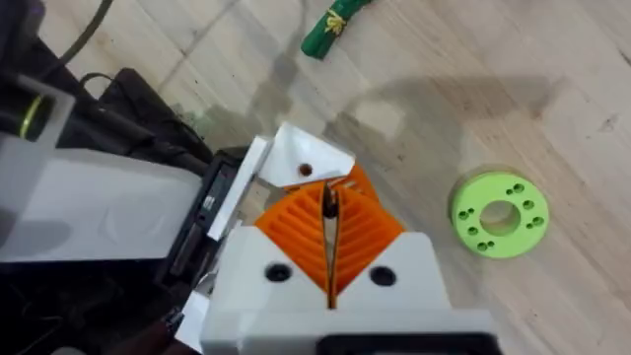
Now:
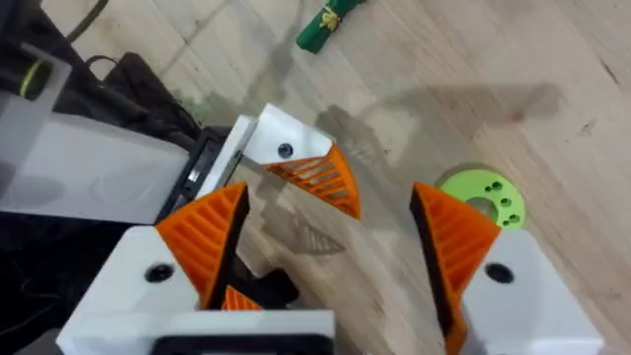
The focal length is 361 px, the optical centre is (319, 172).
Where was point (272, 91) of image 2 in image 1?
[277, 100]
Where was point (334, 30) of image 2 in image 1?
[340, 34]
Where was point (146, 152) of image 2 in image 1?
[157, 180]
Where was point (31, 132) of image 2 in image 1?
[32, 171]
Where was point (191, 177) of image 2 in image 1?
[206, 205]
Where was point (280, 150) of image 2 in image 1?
[300, 171]
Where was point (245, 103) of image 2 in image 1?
[250, 114]
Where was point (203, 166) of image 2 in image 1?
[218, 192]
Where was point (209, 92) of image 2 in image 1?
[211, 104]
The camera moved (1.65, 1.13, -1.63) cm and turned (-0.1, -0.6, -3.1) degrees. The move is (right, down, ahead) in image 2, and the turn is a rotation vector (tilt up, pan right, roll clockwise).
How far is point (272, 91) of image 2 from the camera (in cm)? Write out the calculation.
In image 1: (277, 100)
Lens distortion: small
Corrected for the turn = (277, 100) rotated by (0.1, 0.6, 3.1) degrees = (285, 97)
Shift in x = 285 - 272 = 13 px
Pixels from centre = 285 - 319 = -34 px
Depth = (focal length * move right - pixels from centre * move ahead) / shift = (361 * 1.65 - (-34) * (-1.63)) / 13 = (595.65 - 55.42) / 13 = 540.23 / 13 = 41.6 cm
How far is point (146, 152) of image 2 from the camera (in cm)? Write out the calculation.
In image 1: (157, 180)
Lens distortion: small
Corrected for the turn = (157, 180) rotated by (0.1, 0.6, 3.1) degrees = (161, 171)
Shift in y = 171 - 152 = 19 px
Pixels from centre = 171 - 172 = -1 px
Depth = (focal length * move down - pixels from centre * move ahead) / shift = (361 * 1.13 - (-1) * (-1.63)) / 19 = (407.93 - 1.63) / 19 = 406.3 / 19 = 21.4 cm
